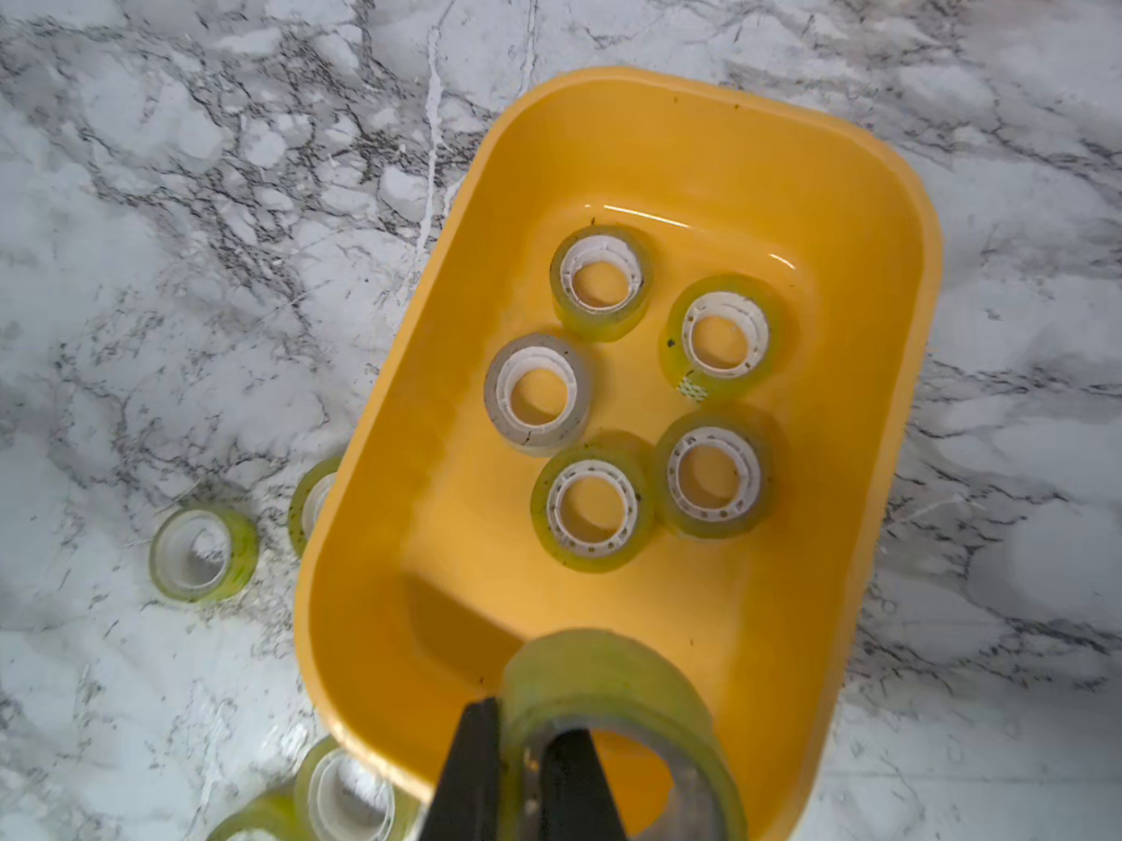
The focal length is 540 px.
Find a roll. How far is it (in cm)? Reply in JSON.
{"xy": [535, 353], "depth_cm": 23.8}
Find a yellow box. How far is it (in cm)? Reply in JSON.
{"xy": [757, 188], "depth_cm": 22.3}
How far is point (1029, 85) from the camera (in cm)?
26.2
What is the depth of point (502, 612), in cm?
23.2
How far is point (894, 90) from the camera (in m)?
0.270
